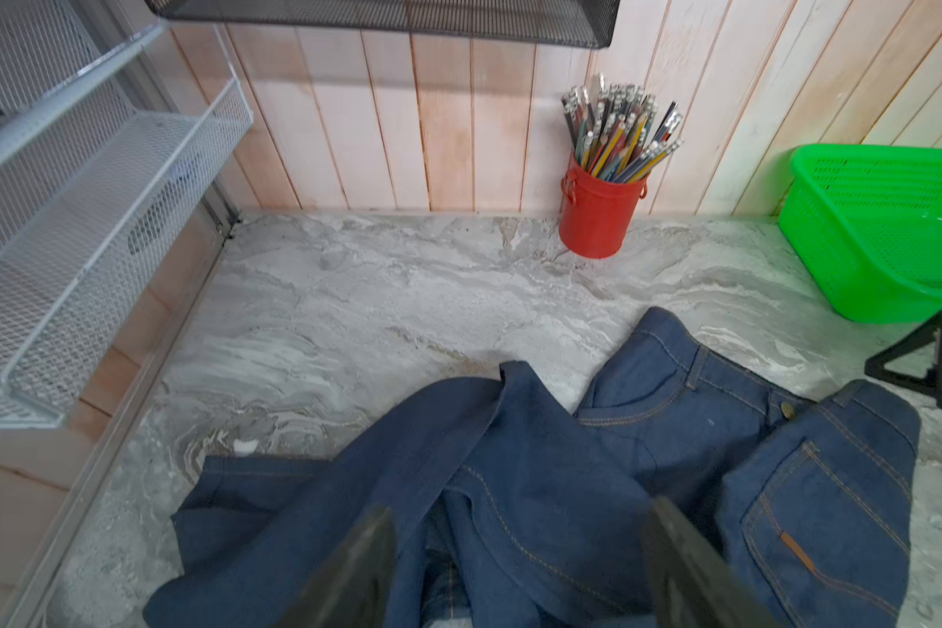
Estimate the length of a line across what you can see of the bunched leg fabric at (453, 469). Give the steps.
Actual size ≈ 63.9 cm
Opposite edges: (203, 469), (914, 469)
Apparent size = 914 − 203 = 711 px
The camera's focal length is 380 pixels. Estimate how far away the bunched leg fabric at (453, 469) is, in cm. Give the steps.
Depth = focal length × actual size / apparent size = 380 × 63.9 / 711 = 34.2 cm
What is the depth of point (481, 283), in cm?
48.1
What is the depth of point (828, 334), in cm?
47.8
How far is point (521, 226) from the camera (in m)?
0.545
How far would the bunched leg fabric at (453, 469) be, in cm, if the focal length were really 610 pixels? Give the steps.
Depth = focal length × actual size / apparent size = 610 × 63.9 / 711 = 54.8 cm
